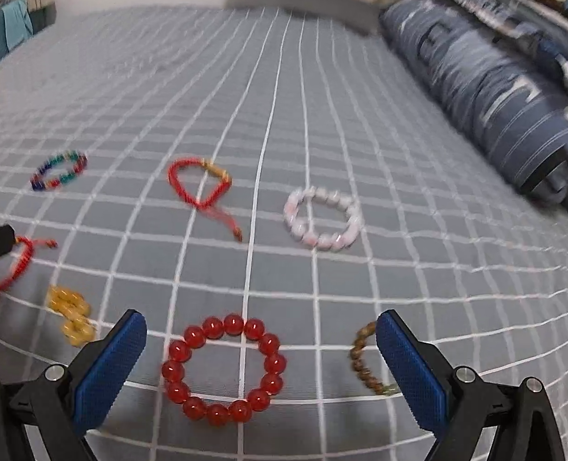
Question: I'd like the distance from the camera to the surface at (120, 157).
Answer: Approximately 263 mm.

Question: is the camera less than 1300 mm away from the surface at (231, 34)
Answer: Yes.

Question: Estimate depth: the surface at (62, 304).
Answer: Approximately 149 mm.

Question: Determine whether the surface at (74, 197) is positioned at a distance of less than 90 mm from the camera.
Answer: No.

Question: What is the depth value of the surface at (133, 378)?
Answer: Approximately 138 mm.

Question: How far back from the lens is the surface at (70, 130)?
Answer: Approximately 287 mm.

